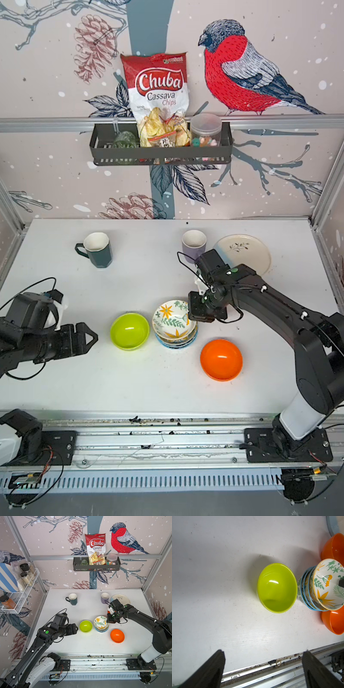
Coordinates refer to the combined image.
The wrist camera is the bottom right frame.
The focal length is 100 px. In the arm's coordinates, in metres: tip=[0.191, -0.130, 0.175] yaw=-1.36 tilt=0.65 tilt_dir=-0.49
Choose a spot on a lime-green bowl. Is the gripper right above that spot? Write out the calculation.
Lime-green bowl: at (276, 587)
Going straight down, the gripper lands at: (236, 622)
Gap right in the picture ≈ 0.108 m
Gap up in the picture ≈ 0.087 m
Picture right, in the arm's axes = (cos(yaw), sin(yaw)) = (cos(-1.36), sin(-1.36)) = (0.209, -0.978)
Picture up, in the arm's axes = (-sin(yaw), cos(yaw)) = (0.978, 0.209)
Move = gap right × picture right + gap up × picture up = 0.108 × (0.209, -0.978) + 0.087 × (0.978, 0.209) = (0.108, -0.087) m
Target = tip + move = (0.191, -0.130) + (0.108, -0.087) = (0.299, -0.217) m
Distance to move = √(0.108² + (-0.087)²) = 0.139 m
Lined up (within 0.02 m)? 0.139 ≥ 0.02, so no
